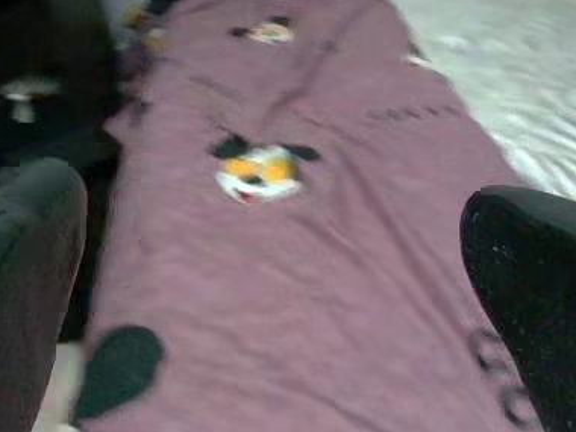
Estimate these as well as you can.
Need to know if the spot at pixel [485, 375] is further from the camera than the blanket at [316, 256]. Return JSON. -> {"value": false}
